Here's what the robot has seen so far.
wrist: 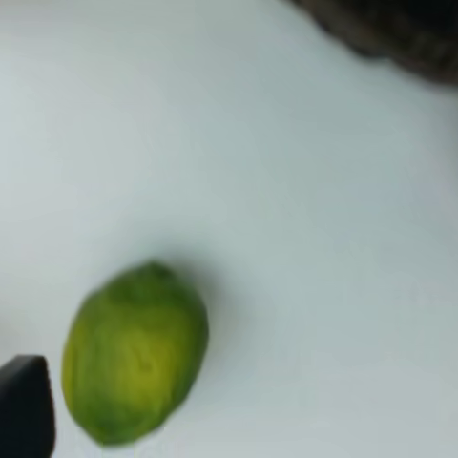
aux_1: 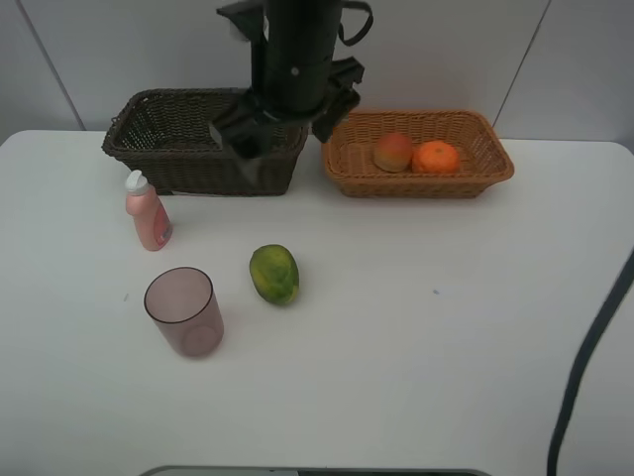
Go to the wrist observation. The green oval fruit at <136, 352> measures 7.3 centimetres across.
